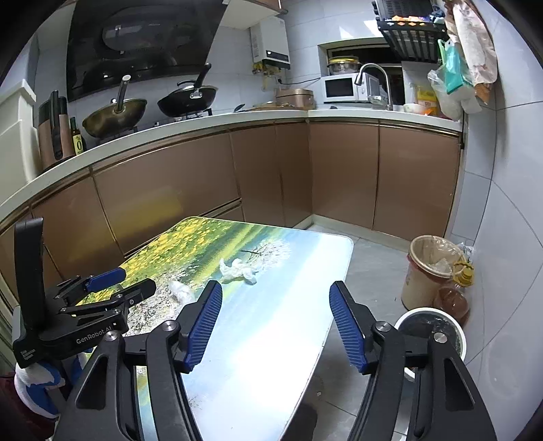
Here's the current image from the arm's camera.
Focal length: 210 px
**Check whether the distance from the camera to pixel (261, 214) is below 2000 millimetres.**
yes

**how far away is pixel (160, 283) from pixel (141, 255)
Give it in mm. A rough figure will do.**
186 millimetres

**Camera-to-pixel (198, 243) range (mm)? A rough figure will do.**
566 millimetres

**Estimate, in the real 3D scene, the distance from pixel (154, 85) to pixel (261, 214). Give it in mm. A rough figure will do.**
1061 millimetres

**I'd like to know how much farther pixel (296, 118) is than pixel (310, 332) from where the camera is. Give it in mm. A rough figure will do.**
798 millimetres

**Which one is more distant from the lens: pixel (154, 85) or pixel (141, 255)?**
pixel (154, 85)

